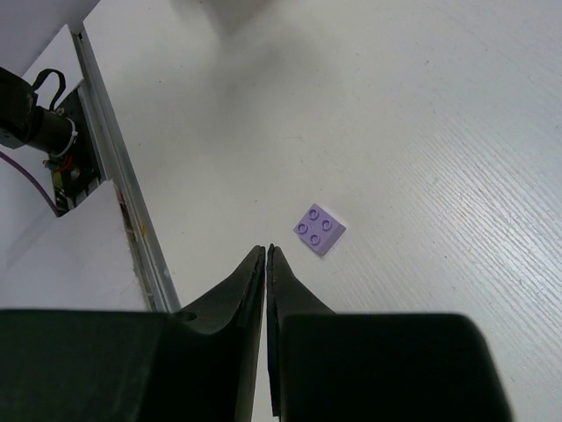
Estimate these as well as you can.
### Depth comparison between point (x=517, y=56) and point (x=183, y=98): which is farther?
Point (x=183, y=98)

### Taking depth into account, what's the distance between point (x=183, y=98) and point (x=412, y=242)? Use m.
Approx. 0.347 m

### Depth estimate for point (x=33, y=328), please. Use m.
Approx. 0.032 m

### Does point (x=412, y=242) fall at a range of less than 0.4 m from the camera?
Yep

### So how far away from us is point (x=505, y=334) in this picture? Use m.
Approx. 0.233 m

